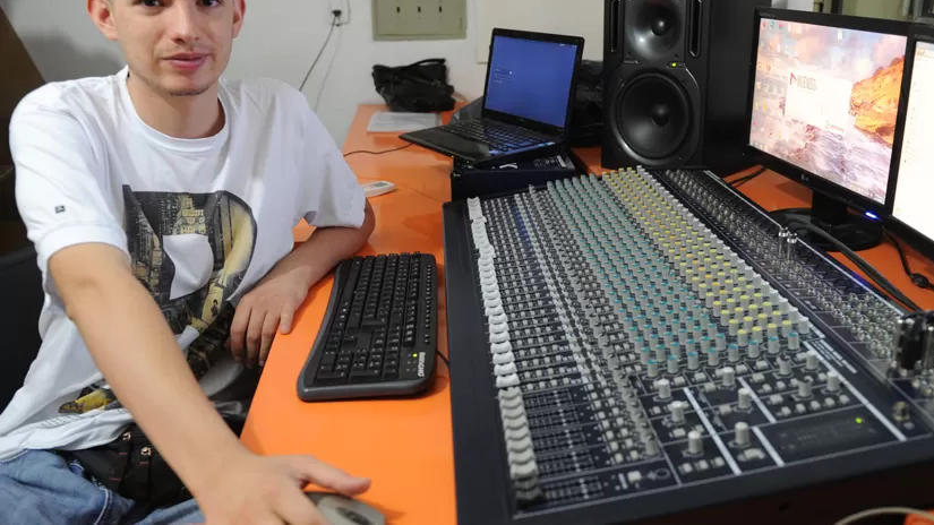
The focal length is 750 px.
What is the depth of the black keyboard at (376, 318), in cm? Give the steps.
Opposite edges: (367, 255), (367, 399)
Physical size ≈ 18.1 cm
Apparent size = 399 - 255 = 144 px
Distance from the camera = focal length × physical size / apparent size = 750 × 18.1 / 144 = 94.3 cm
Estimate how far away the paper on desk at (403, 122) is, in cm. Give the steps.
Opposite edges: (368, 120), (440, 123)
Physical size ≈ 22.7 cm
Apparent size = √((440 - 368)² + (123 - 120)²) = 72 px
Distance from the camera = focal length × physical size / apparent size = 750 × 22.7 / 72 = 236.5 cm
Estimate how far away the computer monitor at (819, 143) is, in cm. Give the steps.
Opposite edges: (875, 17), (852, 249)
Physical size ≈ 38.0 cm
Apparent size = √((875 - 852)² + (249 - 17)²) = 233 px
Distance from the camera = focal length × physical size / apparent size = 750 × 38.0 / 233 = 122.3 cm
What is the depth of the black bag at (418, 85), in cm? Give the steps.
Opposite edges: (374, 87), (453, 87)
Physical size ≈ 26.9 cm
Apparent size = 453 - 374 = 79 px
Distance from the camera = focal length × physical size / apparent size = 750 × 26.9 / 79 = 255.4 cm
